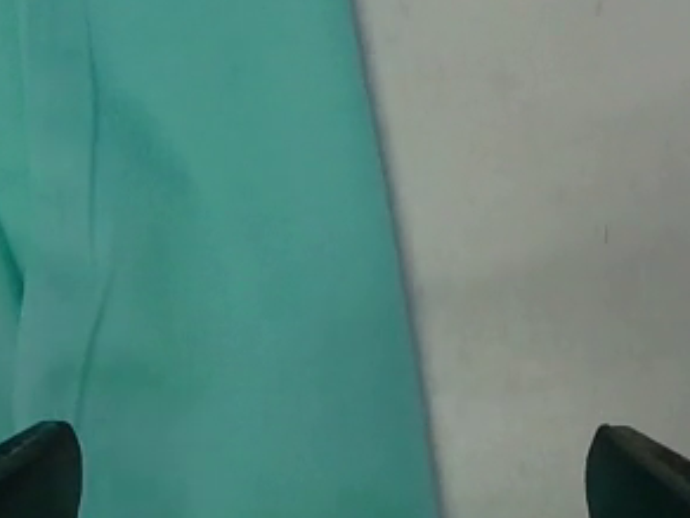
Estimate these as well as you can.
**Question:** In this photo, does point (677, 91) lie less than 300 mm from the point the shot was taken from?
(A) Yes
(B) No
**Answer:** (A) Yes

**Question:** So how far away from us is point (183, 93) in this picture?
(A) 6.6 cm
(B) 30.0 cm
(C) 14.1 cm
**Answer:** (B) 30.0 cm

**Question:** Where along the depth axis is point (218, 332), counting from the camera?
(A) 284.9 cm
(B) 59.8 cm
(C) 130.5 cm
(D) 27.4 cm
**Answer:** (D) 27.4 cm

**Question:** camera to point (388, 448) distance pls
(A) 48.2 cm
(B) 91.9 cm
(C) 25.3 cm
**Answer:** (C) 25.3 cm

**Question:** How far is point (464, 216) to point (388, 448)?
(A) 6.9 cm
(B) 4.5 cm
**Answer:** (A) 6.9 cm

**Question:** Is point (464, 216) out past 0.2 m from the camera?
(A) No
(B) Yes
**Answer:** (B) Yes

